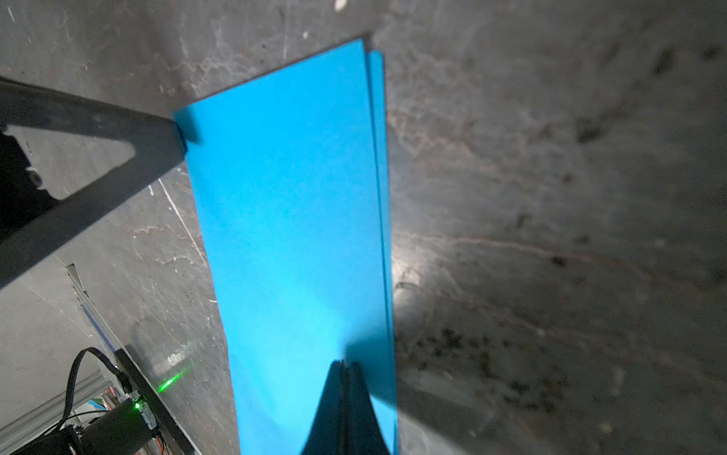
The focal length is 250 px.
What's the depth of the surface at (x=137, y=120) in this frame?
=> 89 mm
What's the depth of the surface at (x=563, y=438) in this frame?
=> 60 mm
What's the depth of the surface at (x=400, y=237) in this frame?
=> 68 mm
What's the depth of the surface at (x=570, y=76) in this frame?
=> 42 mm
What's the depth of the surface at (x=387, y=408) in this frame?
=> 90 mm
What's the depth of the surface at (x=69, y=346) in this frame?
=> 525 mm
